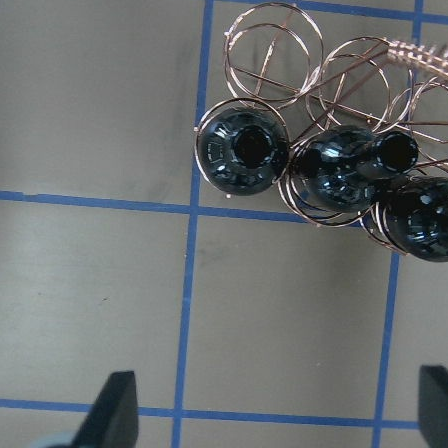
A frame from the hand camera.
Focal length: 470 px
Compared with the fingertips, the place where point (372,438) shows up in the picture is lower.
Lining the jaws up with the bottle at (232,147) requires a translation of 0.7in to the left and 3.2in up.
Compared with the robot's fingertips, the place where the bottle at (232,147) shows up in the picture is higher.
